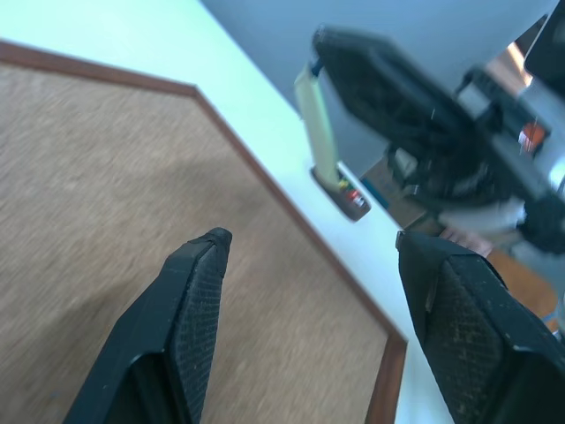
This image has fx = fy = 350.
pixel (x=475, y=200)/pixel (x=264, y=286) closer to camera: Pixel (x=475, y=200).
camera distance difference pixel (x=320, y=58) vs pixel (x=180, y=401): 6.6 centimeters.
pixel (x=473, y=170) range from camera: 14.4 centimeters.
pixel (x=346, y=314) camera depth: 26.0 centimeters.
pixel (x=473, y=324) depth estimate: 6.3 centimeters.
